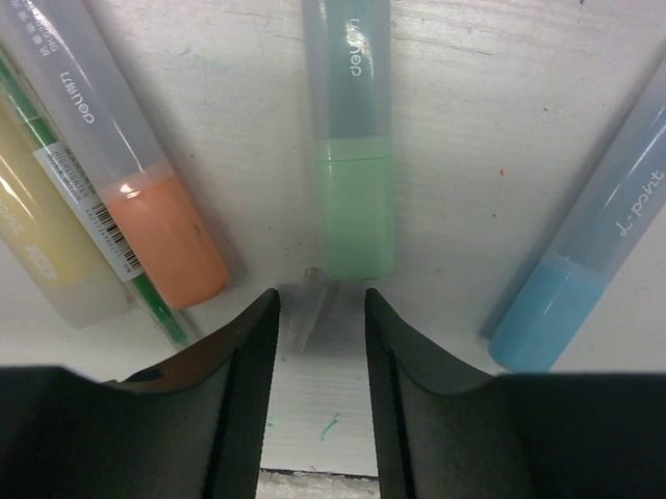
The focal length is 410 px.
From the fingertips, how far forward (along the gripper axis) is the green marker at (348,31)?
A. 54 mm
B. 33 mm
B
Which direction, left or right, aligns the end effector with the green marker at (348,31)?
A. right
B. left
A
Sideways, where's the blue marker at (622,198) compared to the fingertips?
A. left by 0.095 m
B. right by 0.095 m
B
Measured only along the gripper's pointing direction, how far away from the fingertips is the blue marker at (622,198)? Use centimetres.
1.3 cm
